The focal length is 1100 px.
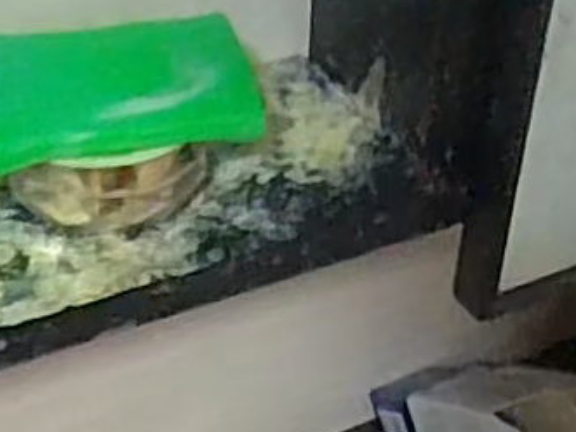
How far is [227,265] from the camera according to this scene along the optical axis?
0.35 metres

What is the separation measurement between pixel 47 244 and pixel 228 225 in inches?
2.25

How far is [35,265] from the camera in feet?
1.11

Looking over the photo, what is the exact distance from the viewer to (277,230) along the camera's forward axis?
0.36 metres

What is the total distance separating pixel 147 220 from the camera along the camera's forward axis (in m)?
0.35

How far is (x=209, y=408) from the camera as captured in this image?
547 mm

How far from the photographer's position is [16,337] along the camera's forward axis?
0.32 metres

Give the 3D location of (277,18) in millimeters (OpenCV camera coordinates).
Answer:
(-4, -78, 439)

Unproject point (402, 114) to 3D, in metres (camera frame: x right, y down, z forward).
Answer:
(0.041, -0.037, 0.395)

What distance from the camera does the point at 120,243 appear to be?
34.9 cm

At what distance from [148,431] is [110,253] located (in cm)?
21.9

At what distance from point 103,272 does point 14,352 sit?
3.5 centimetres

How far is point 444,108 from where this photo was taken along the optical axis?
37.0 cm

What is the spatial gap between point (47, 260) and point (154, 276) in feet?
0.11

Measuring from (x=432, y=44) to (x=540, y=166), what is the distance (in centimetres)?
36.8

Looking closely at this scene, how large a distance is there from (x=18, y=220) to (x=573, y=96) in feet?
1.40

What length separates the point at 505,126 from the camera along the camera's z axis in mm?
356

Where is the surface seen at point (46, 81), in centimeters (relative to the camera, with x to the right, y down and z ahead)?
(-7.4, -4.1, 34.0)
